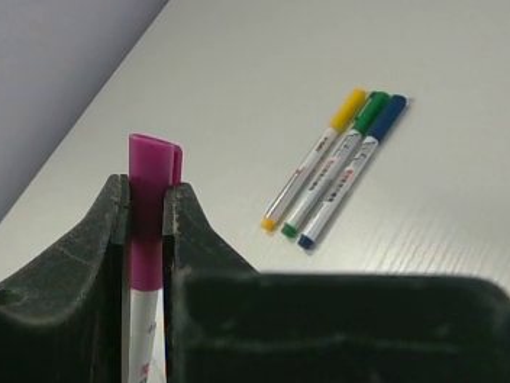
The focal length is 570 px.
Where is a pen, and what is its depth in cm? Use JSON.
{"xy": [352, 105], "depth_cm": 47.0}
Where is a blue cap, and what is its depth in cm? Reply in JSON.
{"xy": [394, 106], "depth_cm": 44.0}
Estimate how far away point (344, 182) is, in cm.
42.4
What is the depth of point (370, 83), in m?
0.484
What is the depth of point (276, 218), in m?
0.447
